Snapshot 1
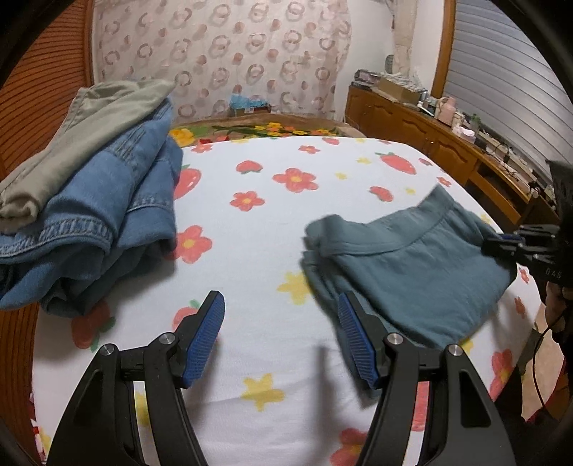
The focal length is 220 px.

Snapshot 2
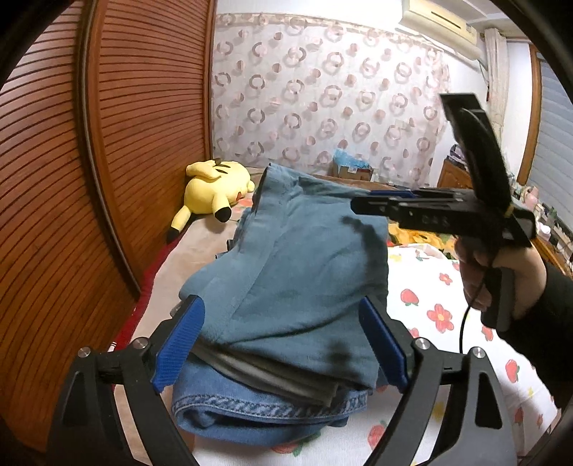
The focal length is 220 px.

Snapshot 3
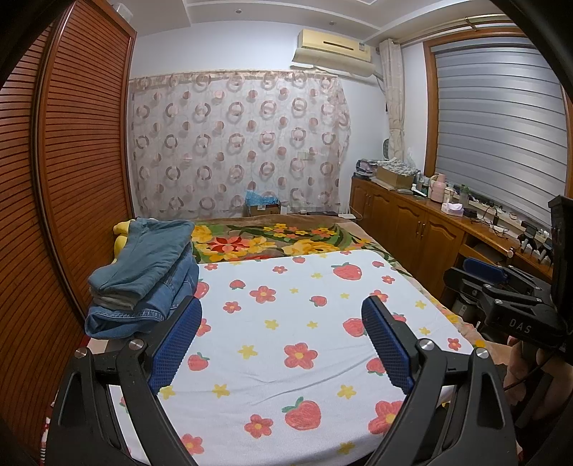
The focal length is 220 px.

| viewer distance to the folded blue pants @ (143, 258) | 0.3 m |
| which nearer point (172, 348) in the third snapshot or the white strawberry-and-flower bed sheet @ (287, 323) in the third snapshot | point (172, 348) in the third snapshot |
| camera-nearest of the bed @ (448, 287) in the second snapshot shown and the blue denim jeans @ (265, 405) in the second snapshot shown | the blue denim jeans |
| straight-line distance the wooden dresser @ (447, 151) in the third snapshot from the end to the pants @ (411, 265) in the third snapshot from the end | 1.4 m |
